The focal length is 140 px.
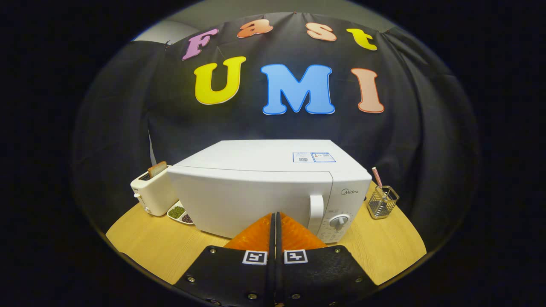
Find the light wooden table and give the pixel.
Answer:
(162, 247)

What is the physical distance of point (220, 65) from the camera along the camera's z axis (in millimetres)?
550

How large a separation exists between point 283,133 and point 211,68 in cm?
60.7

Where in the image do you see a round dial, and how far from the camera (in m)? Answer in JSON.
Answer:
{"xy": [340, 221], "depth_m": 0.221}

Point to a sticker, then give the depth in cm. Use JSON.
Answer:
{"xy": [314, 157], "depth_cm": 28.5}

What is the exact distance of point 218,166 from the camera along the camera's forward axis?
24.5 centimetres

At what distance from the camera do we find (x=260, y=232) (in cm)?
10.4

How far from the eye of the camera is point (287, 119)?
61.0 cm

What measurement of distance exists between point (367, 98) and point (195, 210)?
829 mm

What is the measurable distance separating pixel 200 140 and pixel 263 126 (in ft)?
1.209

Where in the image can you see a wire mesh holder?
(382, 202)

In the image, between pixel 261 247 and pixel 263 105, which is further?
pixel 263 105

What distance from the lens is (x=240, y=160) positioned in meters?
0.281

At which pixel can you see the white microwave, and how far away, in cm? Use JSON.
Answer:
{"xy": [265, 187], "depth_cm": 21.0}

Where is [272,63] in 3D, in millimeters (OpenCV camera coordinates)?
(-21, -534, 526)

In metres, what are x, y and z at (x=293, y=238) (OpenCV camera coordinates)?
(0.014, 0.073, 0.094)

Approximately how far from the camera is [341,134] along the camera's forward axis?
1.950ft

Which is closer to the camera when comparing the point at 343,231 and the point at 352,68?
the point at 343,231

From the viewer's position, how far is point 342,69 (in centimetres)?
48.9

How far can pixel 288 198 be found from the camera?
21.4cm

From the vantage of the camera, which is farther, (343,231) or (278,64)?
(278,64)

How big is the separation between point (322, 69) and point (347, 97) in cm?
19.8

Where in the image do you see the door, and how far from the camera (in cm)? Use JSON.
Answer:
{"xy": [249, 202], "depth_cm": 22.5}
